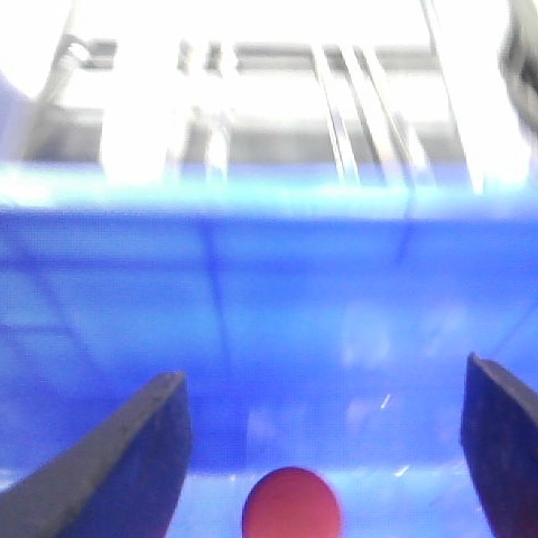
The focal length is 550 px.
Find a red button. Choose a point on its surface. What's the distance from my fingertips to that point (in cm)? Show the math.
Where the fingertips would meet: at (328, 407), depth ≈ 11.7 cm
Red button: at (291, 503), depth ≈ 22.1 cm
Ahead = object depth - fingertip depth = 22.1 - 11.7 = 10.4 cm
Right of the fingertips ≈ -1.2 cm
Down from the fingertips ≈ 6.6 cm
Distance = sqrt(ahead^2 + right^2 + down^2) = sqrt(10.4^2 + (-1.2)^2 + 6.6^2) = 12.4 cm
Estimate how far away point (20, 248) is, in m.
0.200
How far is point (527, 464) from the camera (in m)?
0.086
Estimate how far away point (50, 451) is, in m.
0.292
